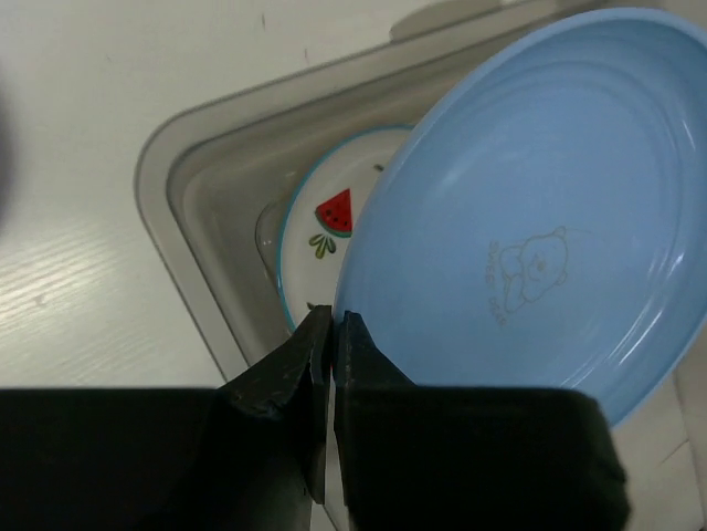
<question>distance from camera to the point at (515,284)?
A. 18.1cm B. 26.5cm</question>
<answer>A. 18.1cm</answer>
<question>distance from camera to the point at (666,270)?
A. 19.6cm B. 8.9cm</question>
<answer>A. 19.6cm</answer>
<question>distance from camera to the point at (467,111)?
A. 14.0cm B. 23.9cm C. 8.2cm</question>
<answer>A. 14.0cm</answer>
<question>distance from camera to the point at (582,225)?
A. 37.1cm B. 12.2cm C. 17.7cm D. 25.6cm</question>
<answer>C. 17.7cm</answer>
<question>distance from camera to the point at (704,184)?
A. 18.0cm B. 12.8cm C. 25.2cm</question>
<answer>A. 18.0cm</answer>
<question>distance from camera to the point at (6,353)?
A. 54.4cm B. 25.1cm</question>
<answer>B. 25.1cm</answer>
